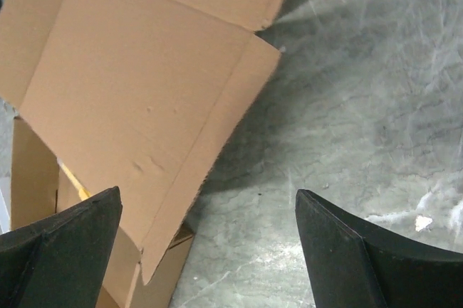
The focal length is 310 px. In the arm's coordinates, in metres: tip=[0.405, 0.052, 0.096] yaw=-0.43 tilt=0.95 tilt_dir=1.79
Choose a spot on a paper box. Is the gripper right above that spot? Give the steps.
Paper box: at (129, 67)
Where the gripper would land: (293, 167)
Offset right in the picture ≈ -0.139 m
Offset up in the picture ≈ 0.074 m
Picture right, in the arm's axes = (cos(yaw), sin(yaw)) = (cos(-0.43), sin(-0.43)) = (0.909, -0.417)
Picture up, in the arm's axes = (-sin(yaw), cos(yaw)) = (0.417, 0.909)
Move = offset right × picture right + offset up × picture up = -0.139 × (0.909, -0.417) + 0.074 × (0.417, 0.909) = (-0.095, 0.125) m
Target = tip + move = (0.405, 0.052) + (-0.095, 0.125) = (0.310, 0.177) m
Distance to move = √((-0.095)² + 0.125²) = 0.157 m
Lined up (within 0.02 m)? 0.157 ≥ 0.02, so no
